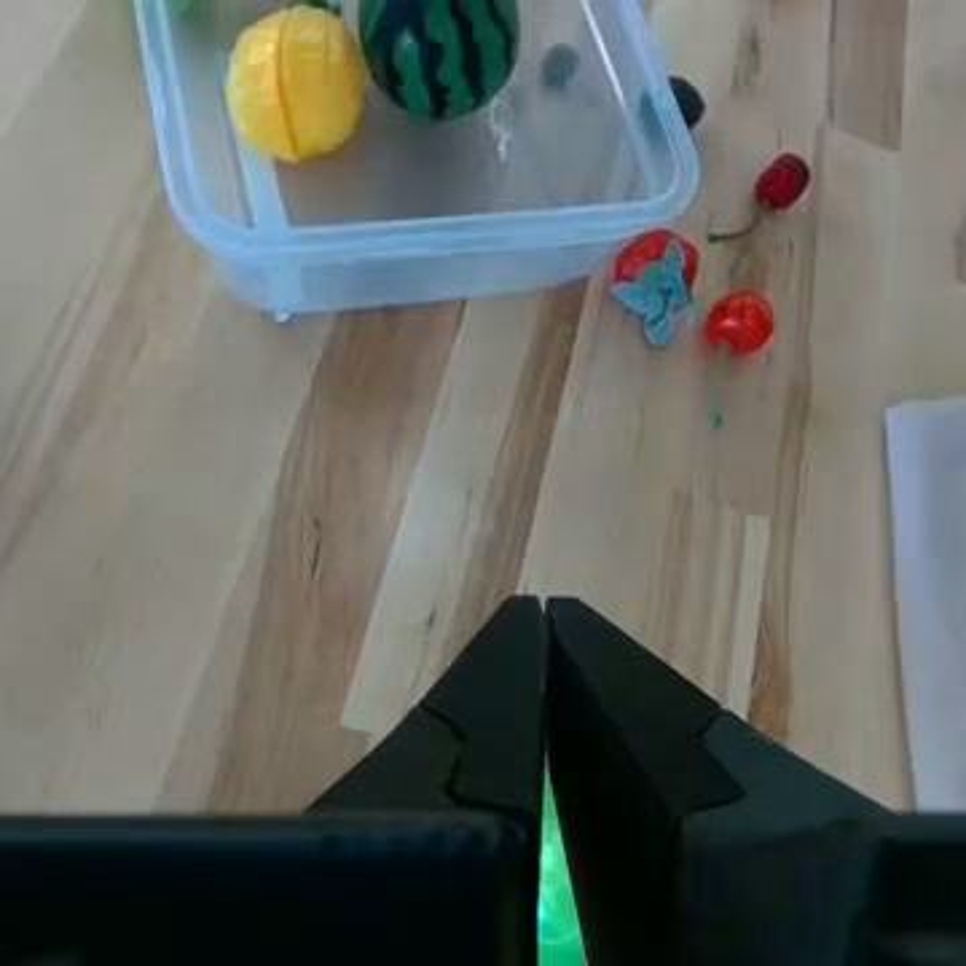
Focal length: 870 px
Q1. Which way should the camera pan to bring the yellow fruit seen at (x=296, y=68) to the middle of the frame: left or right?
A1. Left

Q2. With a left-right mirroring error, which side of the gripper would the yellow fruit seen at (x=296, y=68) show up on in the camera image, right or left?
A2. Right

